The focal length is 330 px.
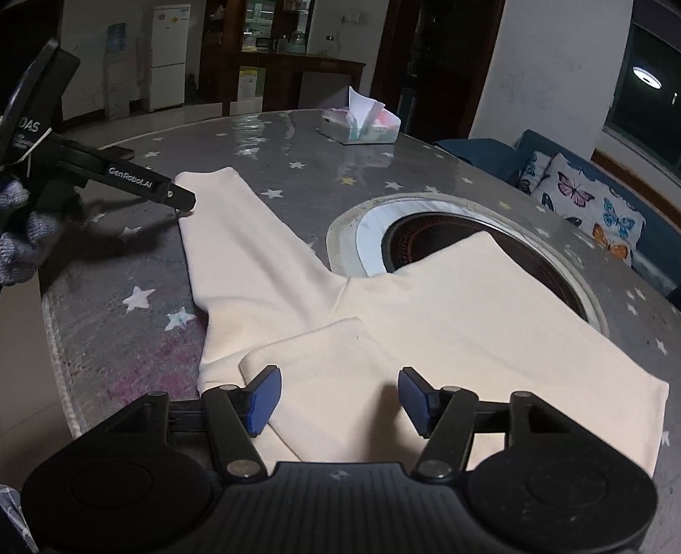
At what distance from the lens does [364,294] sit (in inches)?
8.68

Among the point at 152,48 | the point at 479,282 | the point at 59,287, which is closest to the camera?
the point at 59,287

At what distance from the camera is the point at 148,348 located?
0.17m

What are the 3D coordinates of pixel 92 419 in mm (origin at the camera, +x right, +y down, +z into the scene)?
(-136, 76, 127)

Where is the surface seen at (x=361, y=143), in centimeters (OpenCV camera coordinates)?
(3.8, -23.4, 54.0)

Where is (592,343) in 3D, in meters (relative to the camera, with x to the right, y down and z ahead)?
(0.238, 0.059, 0.236)

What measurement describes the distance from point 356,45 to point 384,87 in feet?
1.42

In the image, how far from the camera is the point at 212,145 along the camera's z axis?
1.477ft

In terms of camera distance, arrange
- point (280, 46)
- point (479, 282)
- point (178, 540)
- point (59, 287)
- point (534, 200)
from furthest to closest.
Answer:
point (280, 46)
point (534, 200)
point (479, 282)
point (59, 287)
point (178, 540)

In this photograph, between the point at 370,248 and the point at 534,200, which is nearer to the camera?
the point at 370,248

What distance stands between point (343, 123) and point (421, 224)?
26.6cm

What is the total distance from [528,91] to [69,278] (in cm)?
216.9

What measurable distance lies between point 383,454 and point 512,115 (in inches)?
82.76

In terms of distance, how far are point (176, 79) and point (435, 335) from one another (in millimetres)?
4407

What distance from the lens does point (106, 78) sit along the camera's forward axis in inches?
105.38

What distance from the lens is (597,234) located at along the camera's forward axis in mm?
1101

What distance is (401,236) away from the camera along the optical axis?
32.5 centimetres

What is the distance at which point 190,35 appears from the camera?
3.07 m

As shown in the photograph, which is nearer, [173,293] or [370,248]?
[173,293]

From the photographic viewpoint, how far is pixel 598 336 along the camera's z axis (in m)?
0.25

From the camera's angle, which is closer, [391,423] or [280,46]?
[391,423]

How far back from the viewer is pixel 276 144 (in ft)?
1.57

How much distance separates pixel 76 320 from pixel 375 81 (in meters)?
2.58
